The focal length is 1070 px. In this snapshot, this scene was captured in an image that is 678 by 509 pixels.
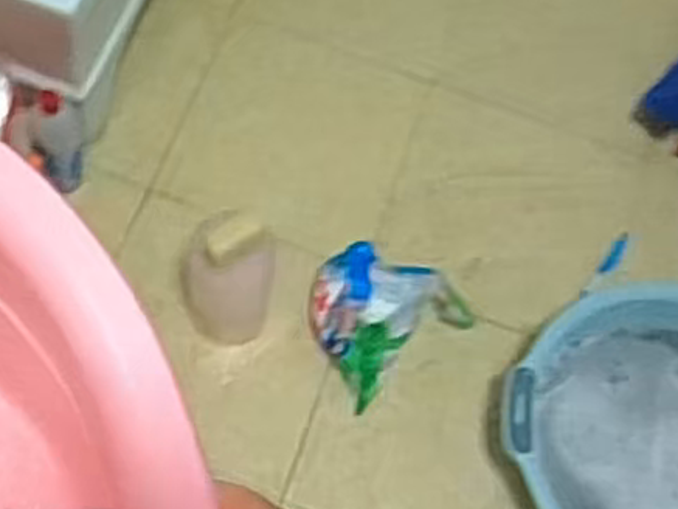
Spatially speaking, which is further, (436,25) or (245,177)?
(436,25)

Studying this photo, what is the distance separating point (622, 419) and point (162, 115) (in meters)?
0.75

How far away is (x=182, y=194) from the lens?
149.2 cm

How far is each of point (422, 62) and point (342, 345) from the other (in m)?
0.49

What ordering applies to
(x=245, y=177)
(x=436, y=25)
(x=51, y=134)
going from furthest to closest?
(x=436, y=25) > (x=245, y=177) > (x=51, y=134)

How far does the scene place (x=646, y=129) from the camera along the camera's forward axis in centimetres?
162.2

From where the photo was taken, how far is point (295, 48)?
1652mm

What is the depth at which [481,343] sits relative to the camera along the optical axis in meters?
1.48

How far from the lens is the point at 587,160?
5.288 feet

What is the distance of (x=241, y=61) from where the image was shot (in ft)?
5.35

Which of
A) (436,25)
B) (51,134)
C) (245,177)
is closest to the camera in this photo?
(51,134)

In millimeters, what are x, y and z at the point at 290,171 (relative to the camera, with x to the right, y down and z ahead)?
(-69, -119, 1515)

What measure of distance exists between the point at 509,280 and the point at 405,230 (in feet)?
0.56

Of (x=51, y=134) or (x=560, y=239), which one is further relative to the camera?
(x=560, y=239)

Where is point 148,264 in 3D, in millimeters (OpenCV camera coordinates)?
(-259, 13, 1437)

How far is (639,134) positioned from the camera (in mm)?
1614

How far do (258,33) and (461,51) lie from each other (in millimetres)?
316

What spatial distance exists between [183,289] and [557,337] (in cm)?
48.3

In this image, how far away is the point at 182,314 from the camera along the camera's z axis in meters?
1.44

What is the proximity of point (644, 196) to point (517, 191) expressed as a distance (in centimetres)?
17.5

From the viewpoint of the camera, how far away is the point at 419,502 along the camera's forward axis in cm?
141.9

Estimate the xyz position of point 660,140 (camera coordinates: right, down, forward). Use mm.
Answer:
(479, -177, 1670)
